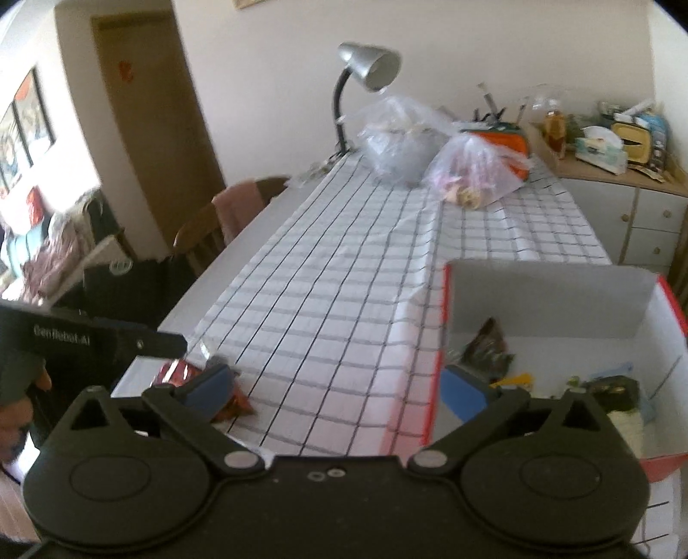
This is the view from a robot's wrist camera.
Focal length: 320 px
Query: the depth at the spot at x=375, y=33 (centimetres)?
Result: 80.0 centimetres
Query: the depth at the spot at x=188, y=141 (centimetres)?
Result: 222.9 centimetres
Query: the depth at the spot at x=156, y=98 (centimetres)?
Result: 182.1 centimetres
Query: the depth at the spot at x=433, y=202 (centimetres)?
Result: 66.2 centimetres
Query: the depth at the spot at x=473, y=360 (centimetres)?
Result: 32.2 centimetres
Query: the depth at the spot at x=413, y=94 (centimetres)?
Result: 91.5 centimetres
